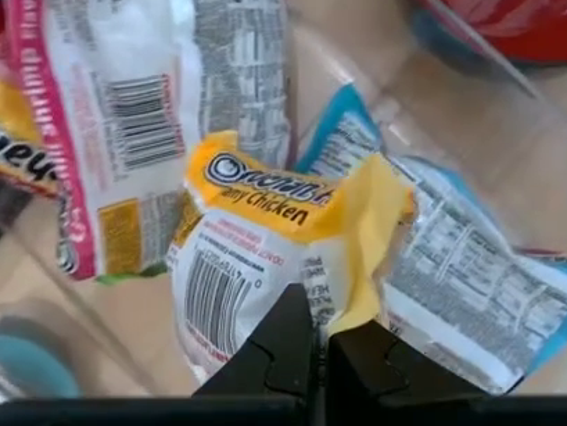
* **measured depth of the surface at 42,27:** 0.123 meters.
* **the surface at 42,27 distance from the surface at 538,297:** 0.200 meters.
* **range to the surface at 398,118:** 0.236 meters.
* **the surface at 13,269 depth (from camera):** 0.251 meters.
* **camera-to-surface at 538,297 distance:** 0.183 meters.
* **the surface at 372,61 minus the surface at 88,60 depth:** 0.105 meters.
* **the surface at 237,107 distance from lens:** 0.168 meters.
